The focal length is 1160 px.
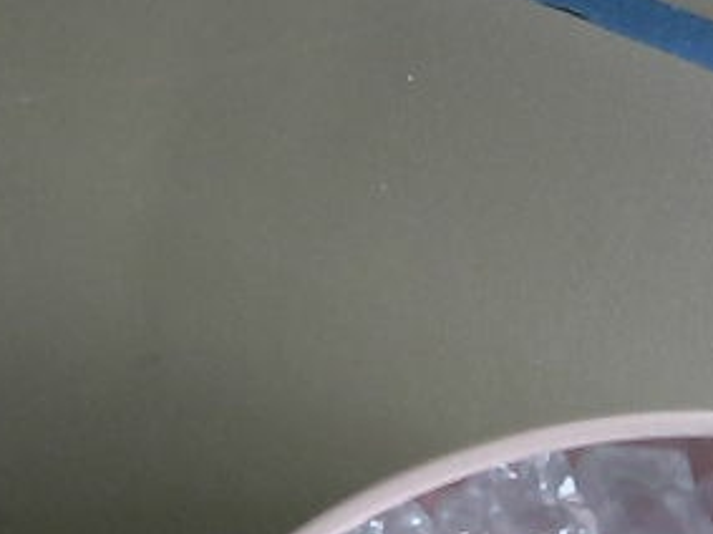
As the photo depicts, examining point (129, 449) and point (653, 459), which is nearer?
point (653, 459)

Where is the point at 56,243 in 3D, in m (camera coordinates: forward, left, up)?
(0.263, 0.067, 0.005)

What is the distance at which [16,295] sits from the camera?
0.264 m

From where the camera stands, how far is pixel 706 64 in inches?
10.02

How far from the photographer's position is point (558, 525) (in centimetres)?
20.4

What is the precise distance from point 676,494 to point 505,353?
0.202ft

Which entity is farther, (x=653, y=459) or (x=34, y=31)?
(x=34, y=31)

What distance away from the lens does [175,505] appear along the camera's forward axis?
26.4cm

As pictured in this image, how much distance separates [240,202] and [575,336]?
3.17 inches

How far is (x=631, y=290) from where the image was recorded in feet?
0.843

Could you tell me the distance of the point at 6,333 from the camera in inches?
10.42

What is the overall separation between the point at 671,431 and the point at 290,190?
0.399ft

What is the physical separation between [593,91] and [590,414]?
0.072m

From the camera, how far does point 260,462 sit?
262 millimetres

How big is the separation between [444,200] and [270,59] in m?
0.050

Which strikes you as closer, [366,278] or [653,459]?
[653,459]

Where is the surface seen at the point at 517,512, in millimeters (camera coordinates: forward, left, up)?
(203, -28, -43)

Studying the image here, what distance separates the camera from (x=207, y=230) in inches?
10.30

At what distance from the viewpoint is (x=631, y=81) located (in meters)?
0.255

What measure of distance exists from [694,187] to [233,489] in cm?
12.3

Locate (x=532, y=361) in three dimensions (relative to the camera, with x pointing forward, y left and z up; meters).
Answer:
(0.258, -0.039, -0.021)
